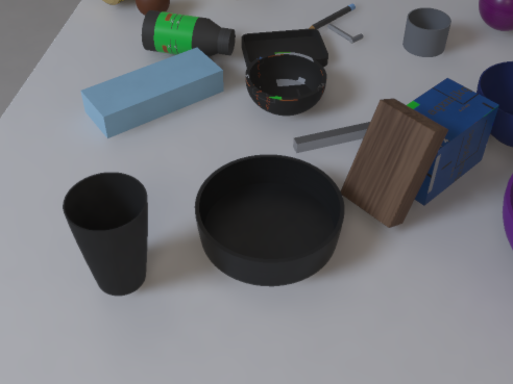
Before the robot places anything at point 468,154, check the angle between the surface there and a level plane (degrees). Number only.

90

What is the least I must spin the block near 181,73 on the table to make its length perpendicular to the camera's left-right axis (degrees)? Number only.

55

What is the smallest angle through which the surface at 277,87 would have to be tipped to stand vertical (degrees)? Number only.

90

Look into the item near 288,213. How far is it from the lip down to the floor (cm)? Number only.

3.1

